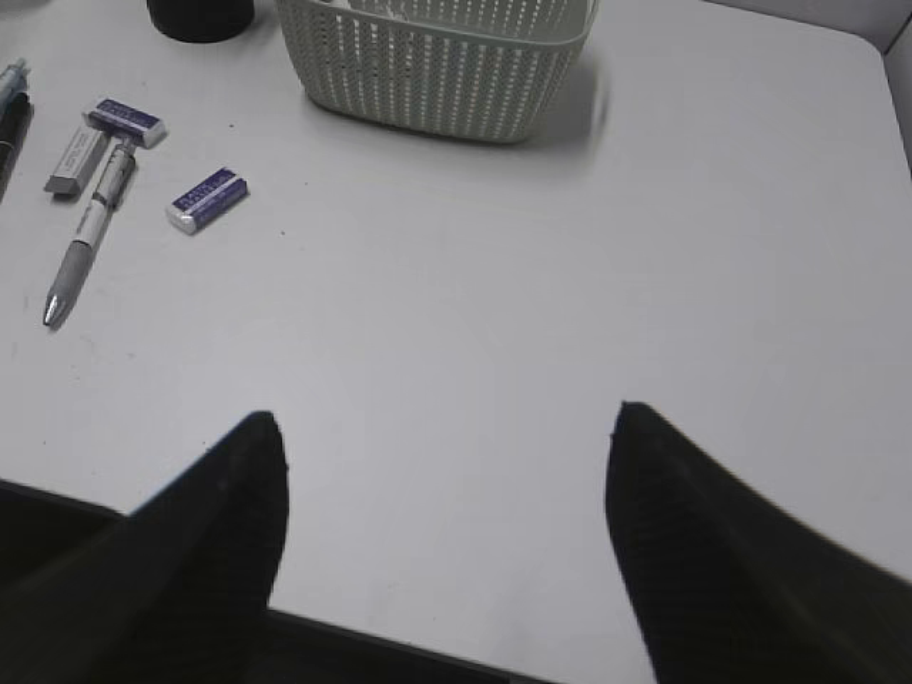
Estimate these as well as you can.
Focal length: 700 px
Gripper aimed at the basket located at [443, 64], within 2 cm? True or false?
False
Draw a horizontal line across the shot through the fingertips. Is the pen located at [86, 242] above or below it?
Above
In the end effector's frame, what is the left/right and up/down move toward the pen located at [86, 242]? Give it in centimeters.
20.4 to the left, then 5.7 down
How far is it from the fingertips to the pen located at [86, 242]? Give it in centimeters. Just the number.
36.1
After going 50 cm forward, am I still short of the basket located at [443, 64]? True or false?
False
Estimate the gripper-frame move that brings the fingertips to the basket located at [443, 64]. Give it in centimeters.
0.2 to the right, then 3.4 up, then 36.2 forward
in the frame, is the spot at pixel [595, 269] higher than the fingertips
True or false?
True
